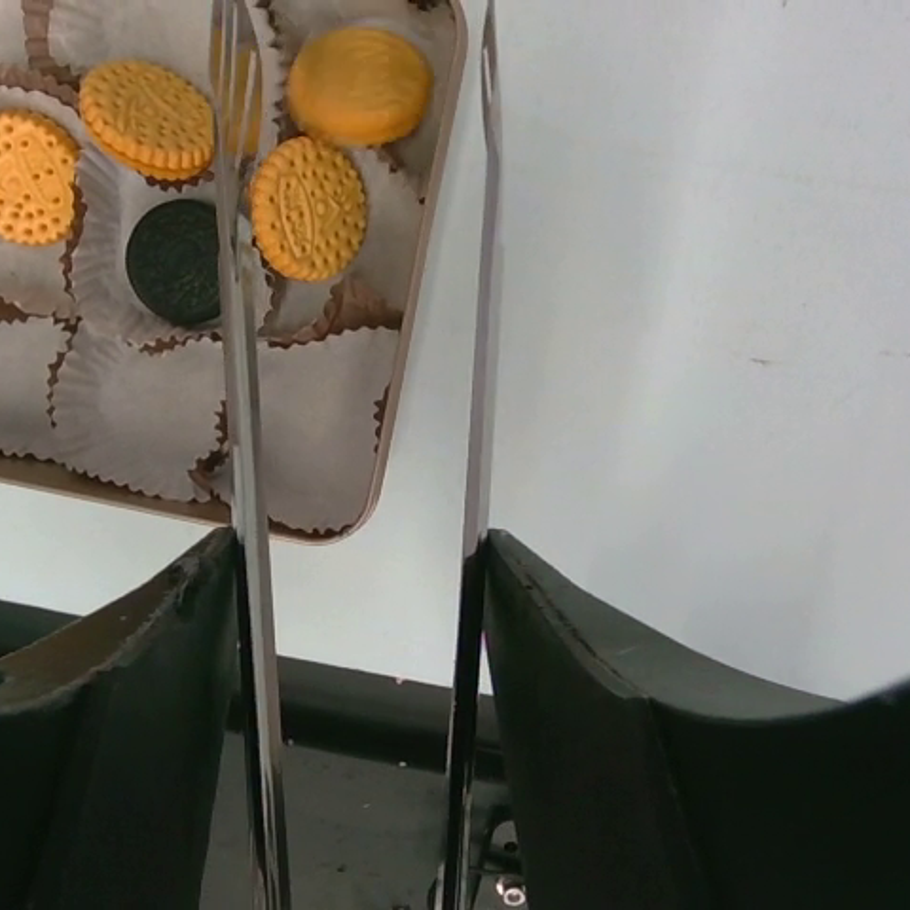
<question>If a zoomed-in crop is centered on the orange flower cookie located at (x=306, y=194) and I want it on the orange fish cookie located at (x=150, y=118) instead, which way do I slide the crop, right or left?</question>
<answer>Left.</answer>
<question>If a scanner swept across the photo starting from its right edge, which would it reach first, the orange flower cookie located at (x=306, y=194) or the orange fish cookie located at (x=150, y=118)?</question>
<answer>The orange flower cookie.</answer>
